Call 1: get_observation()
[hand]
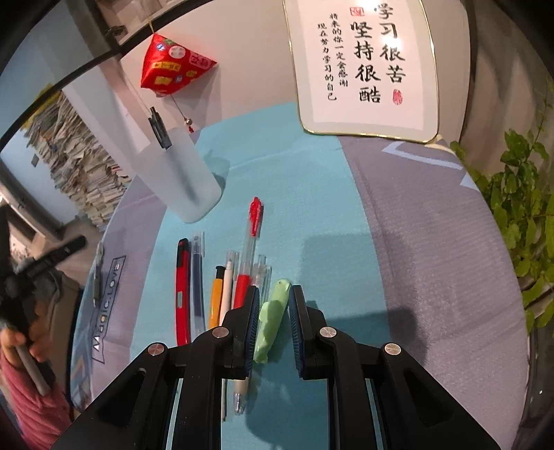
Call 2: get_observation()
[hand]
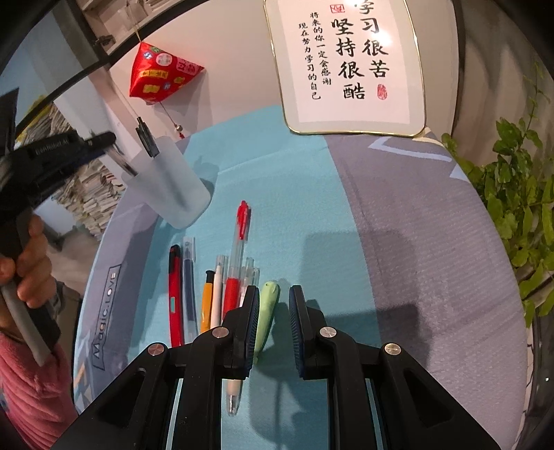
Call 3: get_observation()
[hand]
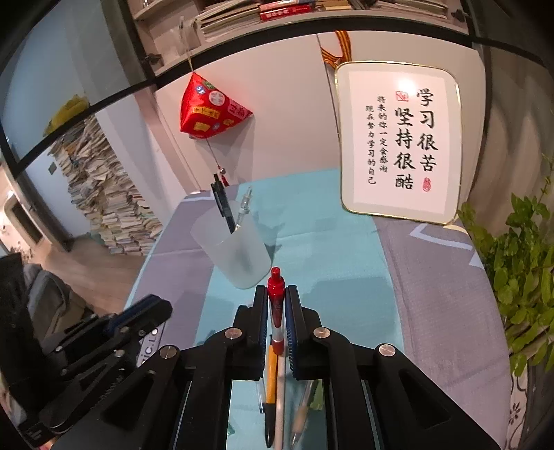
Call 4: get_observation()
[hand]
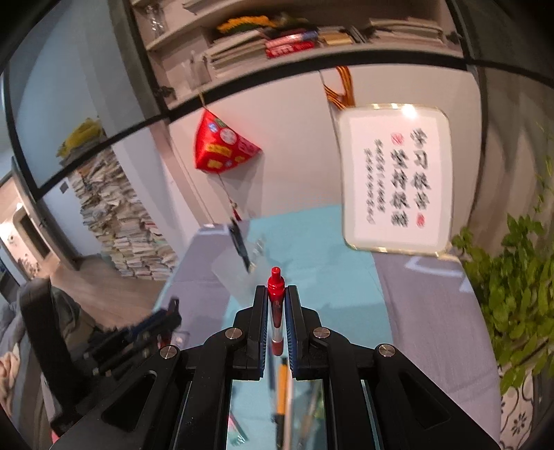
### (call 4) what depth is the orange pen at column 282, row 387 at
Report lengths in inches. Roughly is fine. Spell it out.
Eight inches

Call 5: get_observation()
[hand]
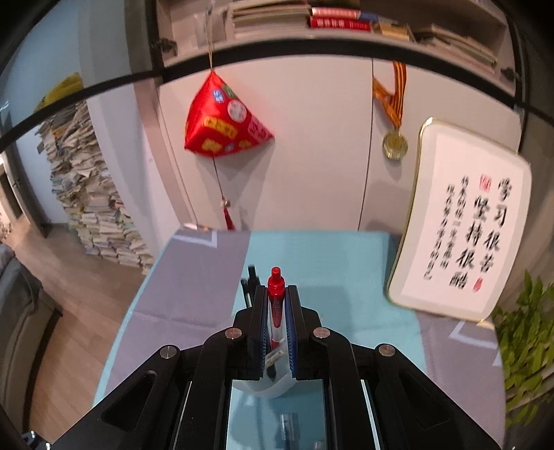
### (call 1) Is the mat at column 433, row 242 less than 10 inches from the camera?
Yes

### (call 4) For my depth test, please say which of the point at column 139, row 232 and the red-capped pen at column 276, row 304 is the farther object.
The point at column 139, row 232

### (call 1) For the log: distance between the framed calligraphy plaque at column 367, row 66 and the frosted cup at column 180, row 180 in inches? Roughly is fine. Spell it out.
Ten inches

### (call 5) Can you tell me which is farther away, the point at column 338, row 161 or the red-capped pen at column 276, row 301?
The point at column 338, row 161

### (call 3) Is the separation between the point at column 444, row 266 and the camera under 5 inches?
No

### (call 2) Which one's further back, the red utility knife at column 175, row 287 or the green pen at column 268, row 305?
The red utility knife

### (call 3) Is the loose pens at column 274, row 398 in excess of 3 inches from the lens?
Yes

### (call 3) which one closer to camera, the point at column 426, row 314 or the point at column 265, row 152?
The point at column 426, row 314

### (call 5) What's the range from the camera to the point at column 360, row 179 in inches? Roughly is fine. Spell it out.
Twenty inches

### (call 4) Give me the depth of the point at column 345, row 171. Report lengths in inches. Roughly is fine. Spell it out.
Thirteen inches

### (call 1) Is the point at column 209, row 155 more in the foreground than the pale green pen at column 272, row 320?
No

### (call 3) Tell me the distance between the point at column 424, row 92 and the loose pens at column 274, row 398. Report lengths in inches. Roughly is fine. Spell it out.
Seventeen inches

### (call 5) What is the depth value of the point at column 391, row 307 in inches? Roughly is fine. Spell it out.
Ten inches

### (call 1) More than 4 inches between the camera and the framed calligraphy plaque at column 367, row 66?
Yes

